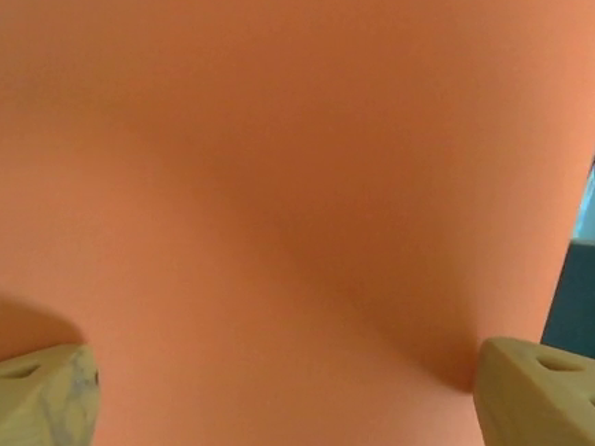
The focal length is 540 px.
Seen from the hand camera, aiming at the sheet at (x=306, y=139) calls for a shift up.
